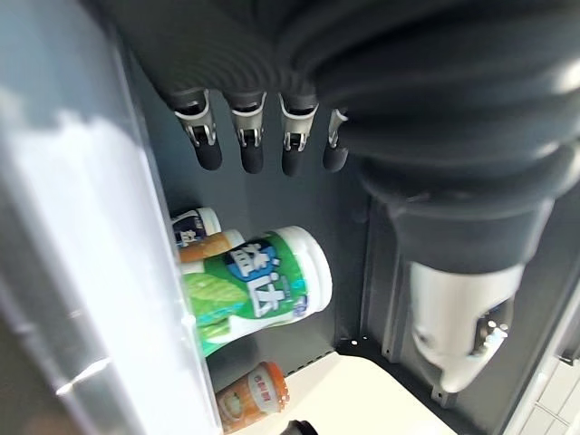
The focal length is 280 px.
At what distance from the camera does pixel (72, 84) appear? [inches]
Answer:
Looks like 2.4 inches.
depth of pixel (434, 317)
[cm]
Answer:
It's roughly 7.3 centimetres from the lens.
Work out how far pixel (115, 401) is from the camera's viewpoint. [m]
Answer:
0.074 metres.
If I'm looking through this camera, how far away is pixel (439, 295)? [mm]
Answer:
It's 68 millimetres away.
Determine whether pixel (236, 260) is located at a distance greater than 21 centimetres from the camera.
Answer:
no
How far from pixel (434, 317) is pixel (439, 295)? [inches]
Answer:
About 0.3 inches apart.
